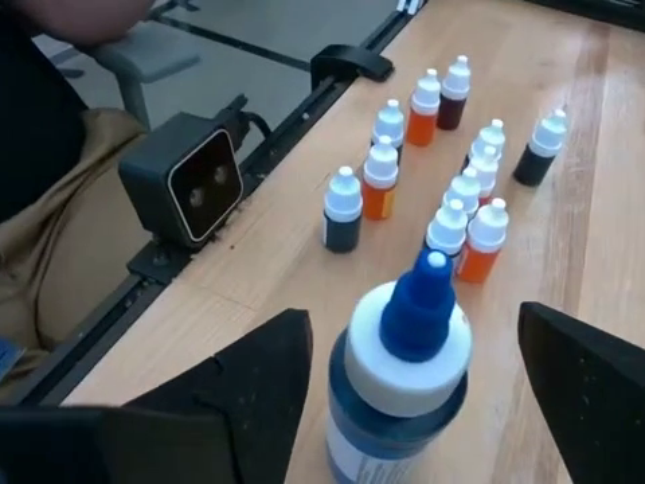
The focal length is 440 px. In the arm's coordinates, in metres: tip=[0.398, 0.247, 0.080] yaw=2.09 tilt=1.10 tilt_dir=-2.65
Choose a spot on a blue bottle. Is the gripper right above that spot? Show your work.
Blue bottle: pixel (398, 370)
Where the gripper would land: (388, 435)
Gap right in the image ≈ -0.006 m (as if seen from straight overhead; perspective puts the point's pixel right of the landing spot)
Gap up in the image ≈ -0.020 m (as if seen from straight overhead; perspective puts the point's pixel above the landing spot)
Image right, in the arm's axes = (cos(yaw), sin(yaw)) = (cos(2.09), sin(2.09)) = (-0.496, 0.868)
Image up, in the arm's axes = (-sin(yaw), cos(yaw)) = (-0.868, -0.496)
Move = gap right × image right + gap up × image up = -0.006 × (-0.496, 0.868) + (-0.020) × (-0.868, -0.496) = (0.020, 0.005) m
Target = tip + move = (0.398, 0.247) + (0.020, 0.005) = (0.418, 0.252) m
Distance to move = √(0.020² + 0.005²) = 0.021 m
Lined up (within 0.02 m)? 0.021 ≥ 0.02, so no
